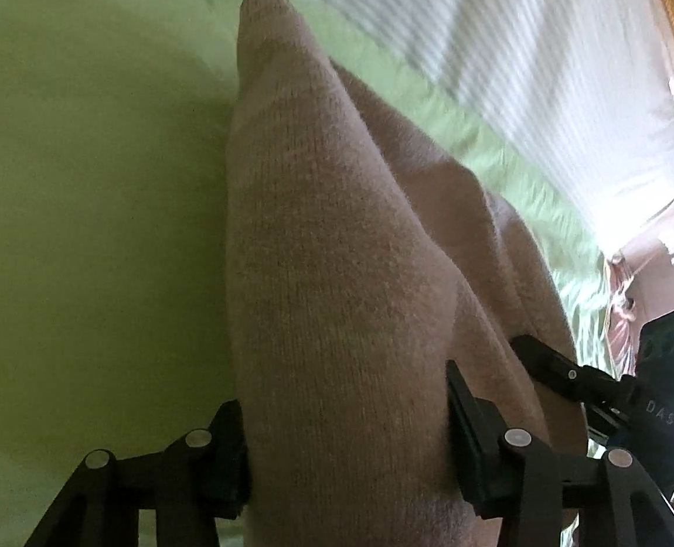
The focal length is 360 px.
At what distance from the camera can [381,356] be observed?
0.269ft

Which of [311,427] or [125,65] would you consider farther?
[125,65]

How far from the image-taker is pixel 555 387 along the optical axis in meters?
0.165

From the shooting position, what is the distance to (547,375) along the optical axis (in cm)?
16.6

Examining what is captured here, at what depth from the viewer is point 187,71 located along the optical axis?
0.167 meters

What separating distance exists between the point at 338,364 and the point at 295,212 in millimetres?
39

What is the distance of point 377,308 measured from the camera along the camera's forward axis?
8.6 centimetres

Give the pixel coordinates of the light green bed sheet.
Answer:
[43,232]

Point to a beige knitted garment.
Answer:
[319,232]

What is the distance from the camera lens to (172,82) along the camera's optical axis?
0.162m

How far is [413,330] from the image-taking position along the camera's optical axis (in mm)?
90

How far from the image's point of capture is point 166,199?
0.510 ft

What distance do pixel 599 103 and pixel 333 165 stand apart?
418 millimetres

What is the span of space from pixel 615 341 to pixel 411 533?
167.6 centimetres

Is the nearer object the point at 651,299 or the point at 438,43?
the point at 438,43

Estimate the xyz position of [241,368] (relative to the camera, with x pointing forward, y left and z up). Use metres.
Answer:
(0.083, 0.023, -0.023)

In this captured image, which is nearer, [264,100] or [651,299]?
[264,100]

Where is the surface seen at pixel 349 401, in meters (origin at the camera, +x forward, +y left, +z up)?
(0.076, -0.003, -0.028)

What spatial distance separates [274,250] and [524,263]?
0.554 feet
